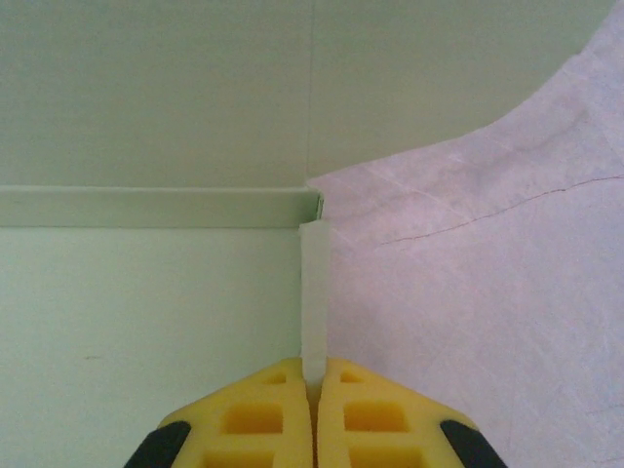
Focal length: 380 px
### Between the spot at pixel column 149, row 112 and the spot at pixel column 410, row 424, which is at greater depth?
spot at pixel column 149, row 112

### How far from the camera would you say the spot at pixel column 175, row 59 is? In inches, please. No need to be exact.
5

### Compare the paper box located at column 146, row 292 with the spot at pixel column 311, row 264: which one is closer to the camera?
spot at pixel column 311, row 264

